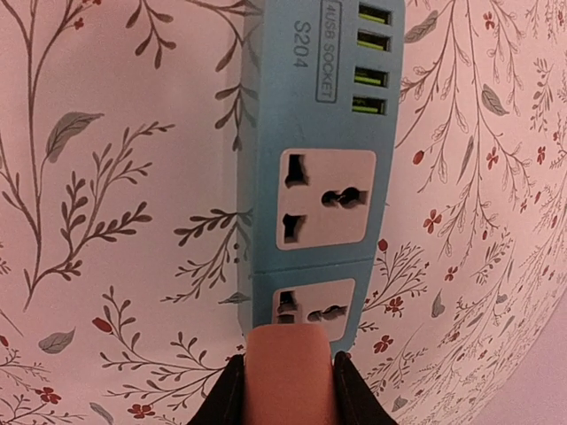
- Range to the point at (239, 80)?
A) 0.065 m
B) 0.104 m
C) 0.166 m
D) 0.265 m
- B)
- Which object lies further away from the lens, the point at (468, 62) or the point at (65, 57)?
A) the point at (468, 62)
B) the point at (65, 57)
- A)
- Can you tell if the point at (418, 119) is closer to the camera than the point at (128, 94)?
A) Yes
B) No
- B)
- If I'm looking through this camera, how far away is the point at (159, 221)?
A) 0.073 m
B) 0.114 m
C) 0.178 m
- B)
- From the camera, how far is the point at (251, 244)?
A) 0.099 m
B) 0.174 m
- A)
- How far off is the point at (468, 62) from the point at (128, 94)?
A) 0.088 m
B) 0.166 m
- B)
